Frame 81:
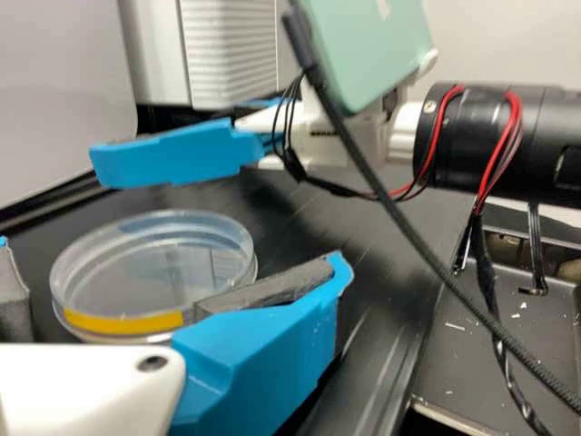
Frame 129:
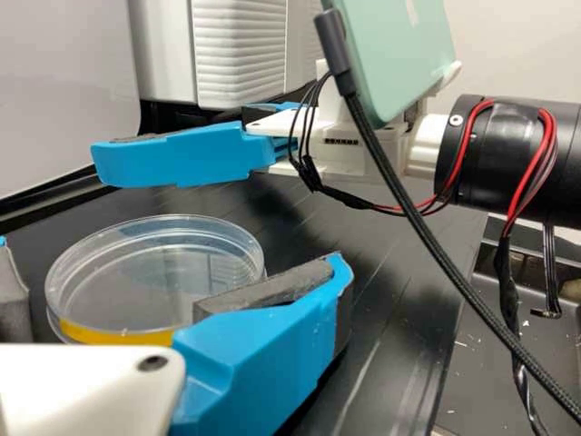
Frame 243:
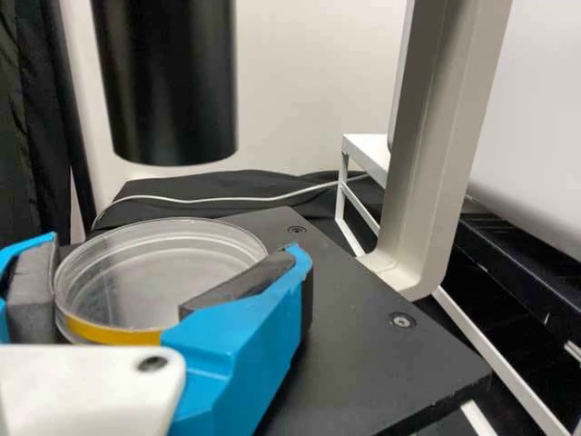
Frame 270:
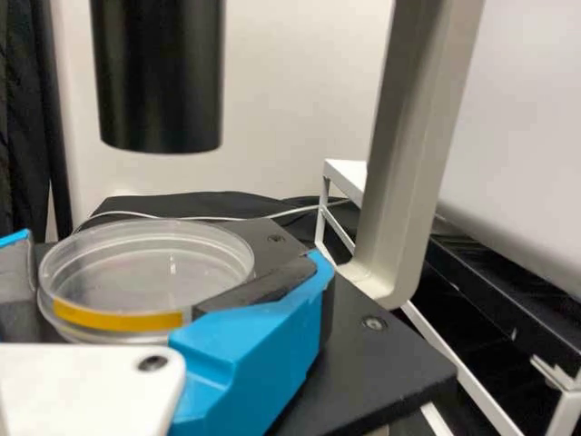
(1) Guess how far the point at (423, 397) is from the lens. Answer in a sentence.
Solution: I'd say 14.7cm.
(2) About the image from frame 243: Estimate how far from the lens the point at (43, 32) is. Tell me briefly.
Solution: Somewhere near 63.6cm.
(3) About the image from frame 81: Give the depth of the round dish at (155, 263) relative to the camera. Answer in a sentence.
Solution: That's 18.6cm.
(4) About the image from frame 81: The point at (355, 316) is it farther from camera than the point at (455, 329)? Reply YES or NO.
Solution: NO.
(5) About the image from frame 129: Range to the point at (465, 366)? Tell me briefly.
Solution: Maybe 36.7cm.
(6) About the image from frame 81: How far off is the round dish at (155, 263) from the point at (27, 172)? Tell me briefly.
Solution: approx 15.8cm
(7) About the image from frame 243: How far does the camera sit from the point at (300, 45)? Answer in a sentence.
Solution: The camera is 75.7cm from the point at (300, 45).
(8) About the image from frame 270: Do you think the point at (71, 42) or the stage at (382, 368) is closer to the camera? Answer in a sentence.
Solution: The stage at (382, 368) is the nearer one.
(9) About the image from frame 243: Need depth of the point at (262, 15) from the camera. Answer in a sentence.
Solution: Its depth is about 72.0cm.
